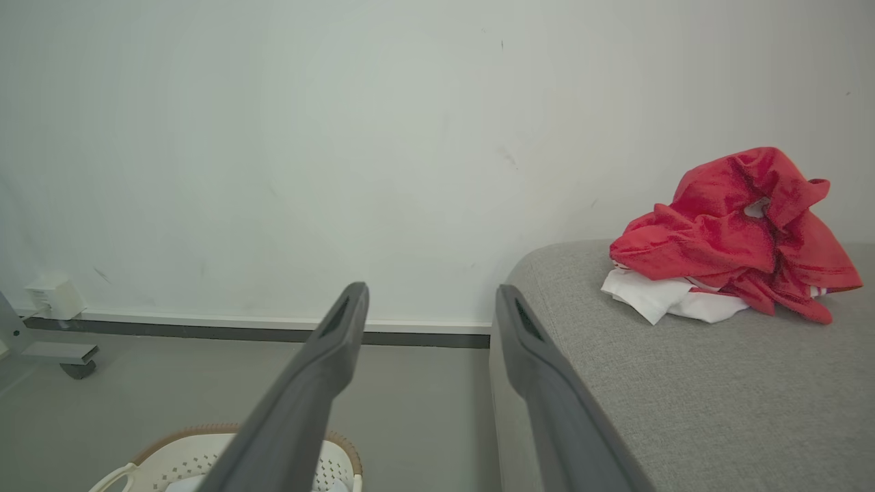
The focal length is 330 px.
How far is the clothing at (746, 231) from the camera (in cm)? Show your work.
Physical size ≈ 13.6 cm
Opposite edges: (728, 294), (772, 147)
Apparent size = √((772 − 728)² + (294 − 147)²) = 153 px
Depth = focal length × physical size / apparent size = 330 × 13.6 / 153 = 29.3 cm
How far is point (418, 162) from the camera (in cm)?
57.6
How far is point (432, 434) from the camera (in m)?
0.59
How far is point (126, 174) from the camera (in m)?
0.62
